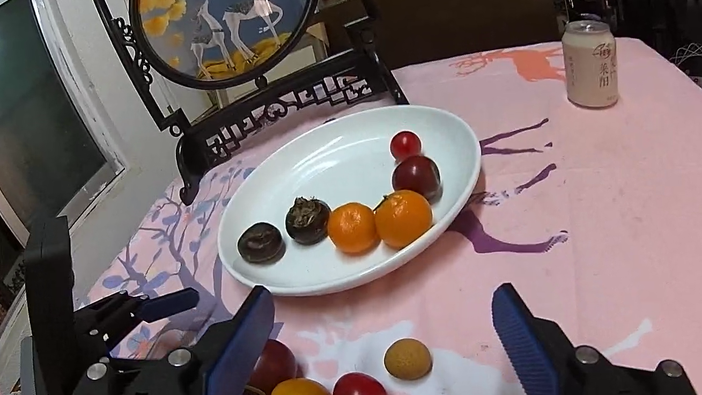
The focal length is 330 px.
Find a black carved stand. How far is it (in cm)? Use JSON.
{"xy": [355, 75], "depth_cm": 48.0}
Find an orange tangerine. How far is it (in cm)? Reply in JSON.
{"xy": [403, 216], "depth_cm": 21.9}
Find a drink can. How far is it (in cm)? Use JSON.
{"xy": [588, 41], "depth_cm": 26.2}
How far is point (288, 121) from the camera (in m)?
0.556
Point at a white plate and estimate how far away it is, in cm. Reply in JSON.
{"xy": [340, 162], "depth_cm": 37.1}
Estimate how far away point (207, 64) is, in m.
0.420
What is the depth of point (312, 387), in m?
0.154
